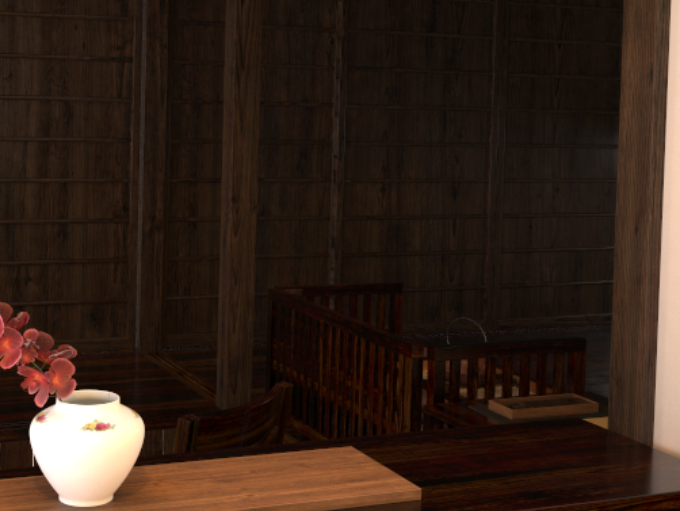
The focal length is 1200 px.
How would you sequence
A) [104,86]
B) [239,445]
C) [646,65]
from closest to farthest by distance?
[646,65] → [239,445] → [104,86]

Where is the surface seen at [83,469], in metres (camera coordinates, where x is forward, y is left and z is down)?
(1.92, 0.41, 0.34)

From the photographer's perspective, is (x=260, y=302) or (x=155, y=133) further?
(x=260, y=302)

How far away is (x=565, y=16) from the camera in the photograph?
665 cm

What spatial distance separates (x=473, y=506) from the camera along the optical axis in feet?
7.00

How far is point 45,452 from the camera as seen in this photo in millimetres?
1921

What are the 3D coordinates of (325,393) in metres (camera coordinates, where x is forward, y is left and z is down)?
(4.23, 0.05, 0.48)

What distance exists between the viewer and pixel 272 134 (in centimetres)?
601

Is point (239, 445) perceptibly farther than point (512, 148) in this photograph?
No

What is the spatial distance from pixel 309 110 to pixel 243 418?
3473 mm

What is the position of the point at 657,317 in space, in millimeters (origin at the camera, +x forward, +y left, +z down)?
(2571, -655, 126)

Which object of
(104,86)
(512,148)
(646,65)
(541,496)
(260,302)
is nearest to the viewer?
(541,496)

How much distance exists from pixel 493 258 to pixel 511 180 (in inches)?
16.9

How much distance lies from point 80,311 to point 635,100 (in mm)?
3686

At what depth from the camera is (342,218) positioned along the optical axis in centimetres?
617

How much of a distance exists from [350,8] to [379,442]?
12.9 feet

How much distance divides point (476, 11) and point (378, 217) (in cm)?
123

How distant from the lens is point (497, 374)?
14.1 feet

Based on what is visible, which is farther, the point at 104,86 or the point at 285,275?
the point at 285,275

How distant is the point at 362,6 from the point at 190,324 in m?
1.83

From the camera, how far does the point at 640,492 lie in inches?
88.7

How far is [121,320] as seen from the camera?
5.78 m

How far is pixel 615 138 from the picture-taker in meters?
6.91
